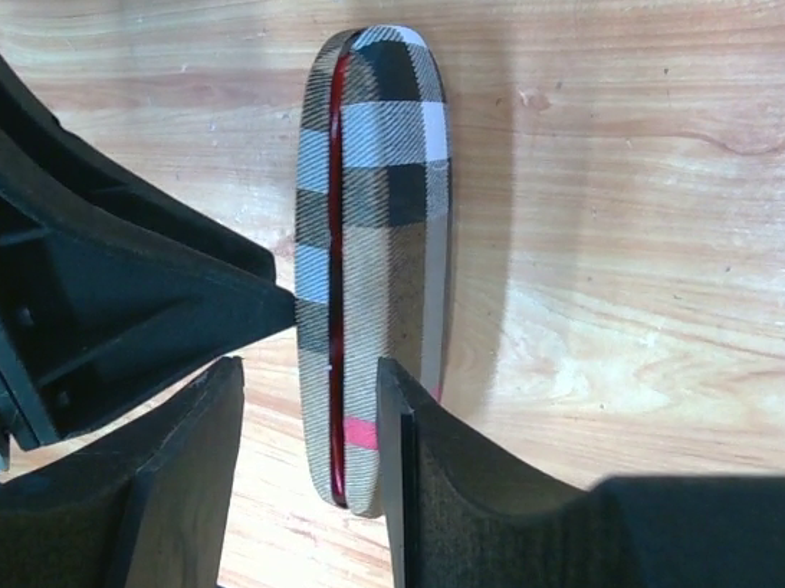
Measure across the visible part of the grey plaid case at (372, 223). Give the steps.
True size: about 15.0 cm
Edges: (364, 515), (378, 26)
Size in the image = sqrt((378 - 364)^2 + (515 - 26)^2) = 489 px
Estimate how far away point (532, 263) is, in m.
0.210
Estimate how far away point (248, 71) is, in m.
0.245
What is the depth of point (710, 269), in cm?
18.4
